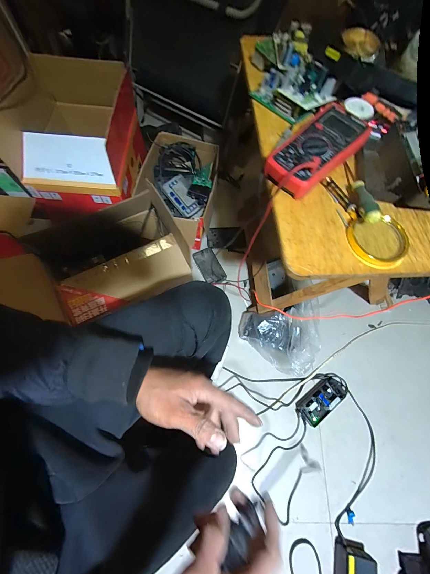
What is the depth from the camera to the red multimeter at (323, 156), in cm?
40.9
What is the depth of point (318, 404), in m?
0.762
